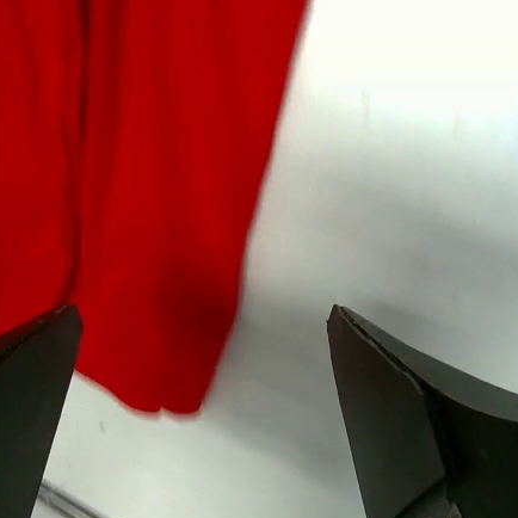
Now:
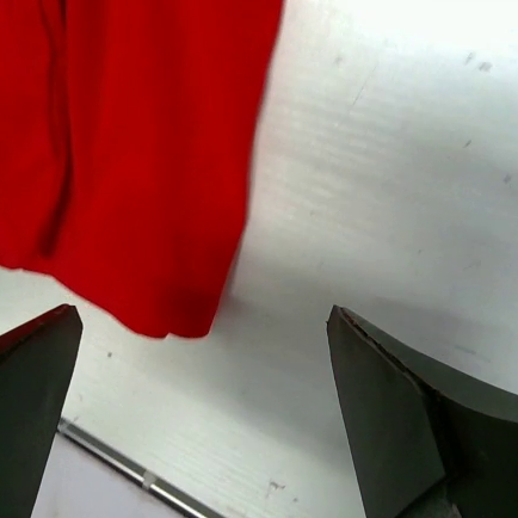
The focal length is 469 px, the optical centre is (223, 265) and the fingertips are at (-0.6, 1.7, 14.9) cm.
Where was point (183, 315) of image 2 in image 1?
[176, 389]
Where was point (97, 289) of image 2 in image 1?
[96, 366]
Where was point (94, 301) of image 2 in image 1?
[93, 377]
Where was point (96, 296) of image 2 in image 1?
[94, 372]
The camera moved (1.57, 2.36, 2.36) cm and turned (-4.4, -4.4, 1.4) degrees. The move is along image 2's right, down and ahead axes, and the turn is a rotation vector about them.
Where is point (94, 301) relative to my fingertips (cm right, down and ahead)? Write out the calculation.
Match in image 1: (93, 377)
Lens distortion: small
With the camera's turn undone = (93, 377) rotated by (4.4, 4.4, -1.4) degrees = (135, 340)
Disparity in x = 135 − 94 = 41 px
Pixels from centre = 135 − 223 = -88 px
Depth = (focal length × move right − pixels from centre × move ahead) / disparity = (469 × 1.57 − (-88) × 2.36) / 41 = (736.33 − (-207.68)) / 41 = 944.01 / 41 = 23.0 cm
Right of the camera = (x − centre x) × depth / focal length = (94 − 223) × 23.0 / 469 = -6.3 cm
Down from the camera = (y − centre y) × depth / focal length = (301 − 265) × 23.0 / 469 = 1.8 cm
Offset = (right, down, depth) − fingertips = (-6.3, 1.8, 23.0) − (-0.6, 1.7, 14.9) = (-5.7, 0.1, 8.1) cm
If I closed now, would that point be between the fingertips? no
